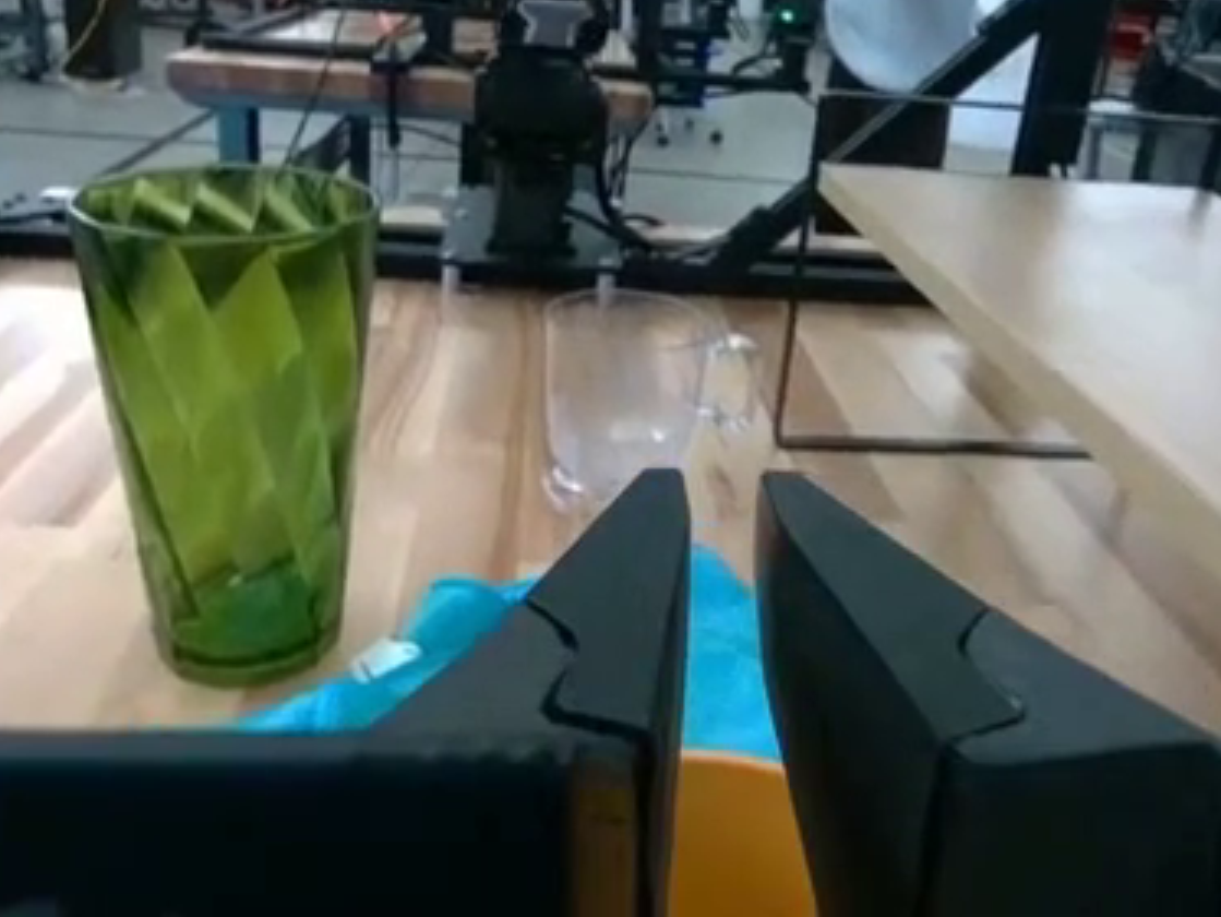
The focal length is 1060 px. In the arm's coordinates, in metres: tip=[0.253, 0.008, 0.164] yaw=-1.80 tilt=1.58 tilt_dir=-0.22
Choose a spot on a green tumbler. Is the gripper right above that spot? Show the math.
Green tumbler: at (230, 411)
Spot straight below the gripper: below the picture
Error right in the picture: about -0.128 m
Error up in the picture: about 0.193 m
Picture right, in the arm's axes = (cos(yaw), sin(yaw)) = (cos(-1.80), sin(-1.80)) = (-0.227, -0.974)
Picture up, in the arm's axes = (-sin(yaw), cos(yaw)) = (0.974, -0.227)
Move = error right * picture right + error up * picture up = -0.128 * (-0.227, -0.974) + 0.193 * (0.974, -0.227) = (0.217, 0.081) m
New position = tip + move = (0.253, 0.008) + (0.217, 0.081) = (0.470, 0.089) m
Length of the move = sqrt(0.217^2 + 0.081^2) = 0.232 m
Lined up (within 0.02 m)? 0.232 >= 0.02, so no
